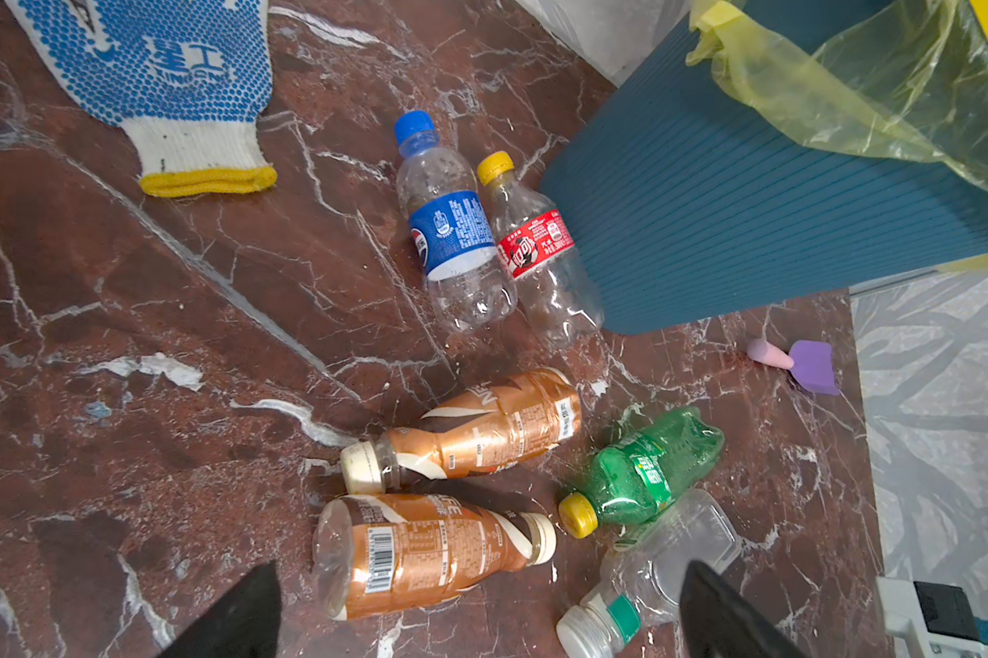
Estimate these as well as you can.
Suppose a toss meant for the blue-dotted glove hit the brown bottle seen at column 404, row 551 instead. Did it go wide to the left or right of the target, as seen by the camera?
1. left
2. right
2

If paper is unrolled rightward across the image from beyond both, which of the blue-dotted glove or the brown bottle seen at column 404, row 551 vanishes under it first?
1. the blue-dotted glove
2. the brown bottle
1

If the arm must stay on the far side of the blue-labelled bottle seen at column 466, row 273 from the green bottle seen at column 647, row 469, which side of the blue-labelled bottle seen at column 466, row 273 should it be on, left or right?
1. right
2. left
2

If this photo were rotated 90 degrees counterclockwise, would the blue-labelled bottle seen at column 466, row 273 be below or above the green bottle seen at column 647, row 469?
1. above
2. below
2

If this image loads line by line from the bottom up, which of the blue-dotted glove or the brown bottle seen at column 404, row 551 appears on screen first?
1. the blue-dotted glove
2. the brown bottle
2

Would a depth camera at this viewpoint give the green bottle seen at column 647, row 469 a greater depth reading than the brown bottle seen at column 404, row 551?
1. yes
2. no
1

